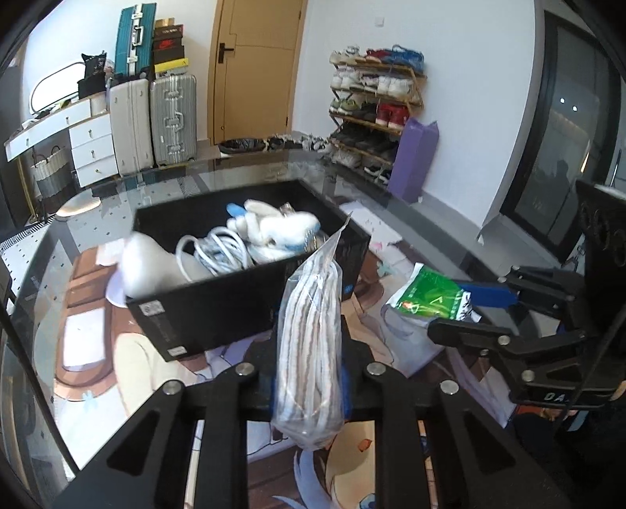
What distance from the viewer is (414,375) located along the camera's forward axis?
17.0cm

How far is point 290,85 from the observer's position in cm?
213.8

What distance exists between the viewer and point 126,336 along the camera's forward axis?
6.13 inches

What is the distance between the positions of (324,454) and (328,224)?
190 millimetres

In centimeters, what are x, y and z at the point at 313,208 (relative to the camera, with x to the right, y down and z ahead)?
(0.1, -4.5, 23.8)

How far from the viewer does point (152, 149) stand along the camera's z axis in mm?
1388

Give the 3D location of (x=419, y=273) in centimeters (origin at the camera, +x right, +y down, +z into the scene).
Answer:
(7.6, 1.3, 16.1)

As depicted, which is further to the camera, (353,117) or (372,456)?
(353,117)

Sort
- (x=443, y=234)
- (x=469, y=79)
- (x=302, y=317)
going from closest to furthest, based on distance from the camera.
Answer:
1. (x=302, y=317)
2. (x=443, y=234)
3. (x=469, y=79)

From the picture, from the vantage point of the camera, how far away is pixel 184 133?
56.43 inches

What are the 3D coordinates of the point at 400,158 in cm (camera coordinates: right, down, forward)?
(53.4, -58.5, 133.0)

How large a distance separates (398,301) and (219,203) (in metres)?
0.18

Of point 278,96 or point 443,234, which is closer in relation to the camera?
point 443,234

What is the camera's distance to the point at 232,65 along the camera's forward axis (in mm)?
1660

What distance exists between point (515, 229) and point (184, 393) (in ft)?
7.35

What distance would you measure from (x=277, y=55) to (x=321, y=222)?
8.394ft

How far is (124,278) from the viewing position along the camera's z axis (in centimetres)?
10.6

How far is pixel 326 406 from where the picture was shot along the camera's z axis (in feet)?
0.22

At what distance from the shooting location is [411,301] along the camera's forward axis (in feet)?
0.45

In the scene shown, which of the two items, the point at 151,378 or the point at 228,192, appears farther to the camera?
the point at 228,192

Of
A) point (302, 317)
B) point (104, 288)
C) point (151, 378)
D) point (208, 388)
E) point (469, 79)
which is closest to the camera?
point (208, 388)

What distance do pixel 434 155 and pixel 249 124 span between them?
1.81 metres

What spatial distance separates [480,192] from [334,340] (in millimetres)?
1571
